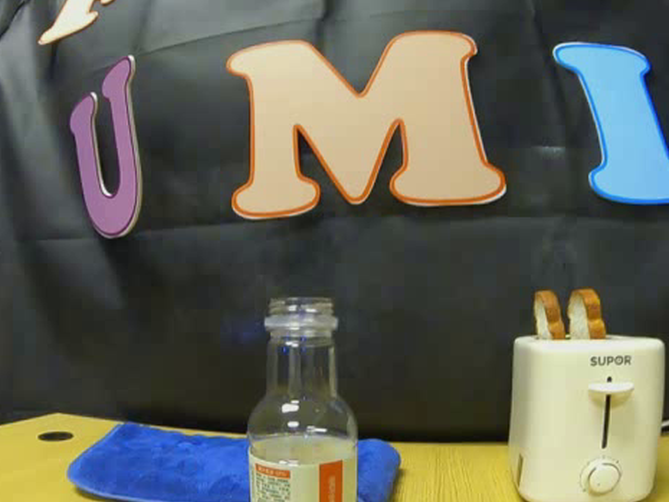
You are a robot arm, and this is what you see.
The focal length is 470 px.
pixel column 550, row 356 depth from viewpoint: 13.2 in
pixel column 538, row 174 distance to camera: 22.2 in
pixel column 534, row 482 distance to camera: 12.5 in
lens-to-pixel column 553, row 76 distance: 22.6 in
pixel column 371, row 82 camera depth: 24.7 in
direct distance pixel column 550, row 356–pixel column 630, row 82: 20.5 in
